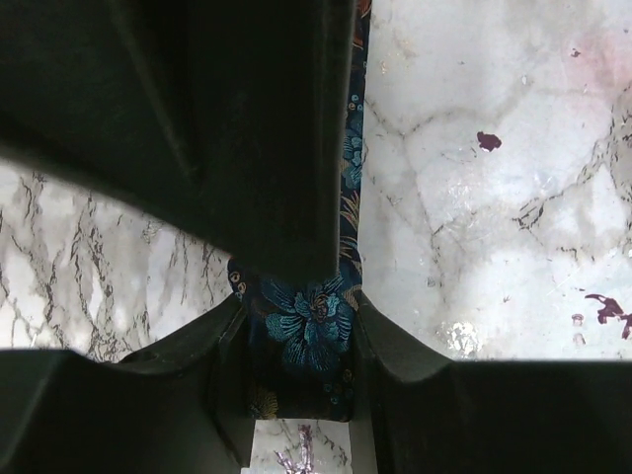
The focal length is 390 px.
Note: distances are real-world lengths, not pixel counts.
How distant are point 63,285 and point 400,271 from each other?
5.55 inches

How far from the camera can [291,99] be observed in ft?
0.181

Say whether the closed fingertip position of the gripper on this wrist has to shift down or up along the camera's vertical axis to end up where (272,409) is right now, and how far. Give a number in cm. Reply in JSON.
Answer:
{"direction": "down", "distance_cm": 2.5}

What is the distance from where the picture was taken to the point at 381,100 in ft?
0.517

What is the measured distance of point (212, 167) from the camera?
61mm

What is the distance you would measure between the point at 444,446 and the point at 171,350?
0.058m

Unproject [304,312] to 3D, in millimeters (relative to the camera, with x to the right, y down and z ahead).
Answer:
(-3, 18, 96)

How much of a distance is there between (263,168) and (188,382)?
3.8 centimetres

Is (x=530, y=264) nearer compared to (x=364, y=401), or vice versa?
(x=364, y=401)

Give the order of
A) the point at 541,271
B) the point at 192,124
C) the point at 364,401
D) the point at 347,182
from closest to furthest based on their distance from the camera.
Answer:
the point at 192,124, the point at 364,401, the point at 347,182, the point at 541,271

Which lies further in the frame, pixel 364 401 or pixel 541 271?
pixel 541 271

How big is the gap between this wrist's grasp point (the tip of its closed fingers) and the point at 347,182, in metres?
0.046

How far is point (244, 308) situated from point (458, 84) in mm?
122

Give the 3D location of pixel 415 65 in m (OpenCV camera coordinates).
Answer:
(0.040, -0.072, 0.158)

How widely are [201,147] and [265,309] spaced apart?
0.051 m

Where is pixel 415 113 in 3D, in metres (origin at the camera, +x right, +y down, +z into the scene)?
(0.039, -0.052, 0.156)

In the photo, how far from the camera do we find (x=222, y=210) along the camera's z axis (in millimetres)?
67

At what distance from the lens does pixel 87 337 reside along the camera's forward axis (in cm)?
16.0

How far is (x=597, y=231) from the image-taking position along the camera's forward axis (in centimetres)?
14.8

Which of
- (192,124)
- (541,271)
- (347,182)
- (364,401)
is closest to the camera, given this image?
(192,124)

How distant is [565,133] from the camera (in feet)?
0.496

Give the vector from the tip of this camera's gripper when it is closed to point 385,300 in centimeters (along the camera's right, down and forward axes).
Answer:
(3.3, 0.4, 0.3)

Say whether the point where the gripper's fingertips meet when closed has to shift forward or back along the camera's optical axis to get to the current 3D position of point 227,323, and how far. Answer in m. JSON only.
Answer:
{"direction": "back", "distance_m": 0.053}

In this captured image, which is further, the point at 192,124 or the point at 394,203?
the point at 394,203

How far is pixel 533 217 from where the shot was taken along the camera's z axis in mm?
150

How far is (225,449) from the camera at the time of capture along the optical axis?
3.54 inches

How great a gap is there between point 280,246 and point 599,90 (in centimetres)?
15.4
